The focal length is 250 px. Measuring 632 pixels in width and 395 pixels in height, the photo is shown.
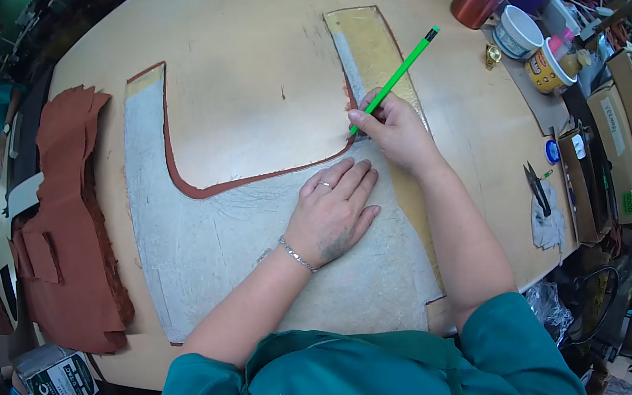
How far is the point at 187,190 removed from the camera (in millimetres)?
317

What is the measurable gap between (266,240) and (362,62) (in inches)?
11.13

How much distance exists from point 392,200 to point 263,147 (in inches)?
7.17

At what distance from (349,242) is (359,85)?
0.691 ft

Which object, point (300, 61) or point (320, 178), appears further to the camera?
point (300, 61)

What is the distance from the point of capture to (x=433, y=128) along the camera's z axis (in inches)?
12.35

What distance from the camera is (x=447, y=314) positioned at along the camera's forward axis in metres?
0.297

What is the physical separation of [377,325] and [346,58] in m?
0.377

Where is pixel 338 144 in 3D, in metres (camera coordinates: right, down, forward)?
(0.029, -0.068, 0.316)

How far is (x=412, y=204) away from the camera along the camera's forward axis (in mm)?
305

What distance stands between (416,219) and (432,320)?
152 mm

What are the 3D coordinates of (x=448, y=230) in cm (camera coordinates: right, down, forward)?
(14.3, 3.5, 24.0)

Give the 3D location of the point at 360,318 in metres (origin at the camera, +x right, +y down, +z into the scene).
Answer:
(0.060, 0.161, 0.301)

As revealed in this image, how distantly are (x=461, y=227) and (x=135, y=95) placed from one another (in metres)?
0.522

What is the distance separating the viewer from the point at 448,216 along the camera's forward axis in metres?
0.236

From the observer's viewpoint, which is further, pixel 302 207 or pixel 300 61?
pixel 300 61

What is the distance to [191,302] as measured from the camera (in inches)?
12.18

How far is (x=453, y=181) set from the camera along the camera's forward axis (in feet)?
0.760

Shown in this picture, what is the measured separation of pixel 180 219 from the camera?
315 mm

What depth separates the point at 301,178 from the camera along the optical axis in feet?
1.024
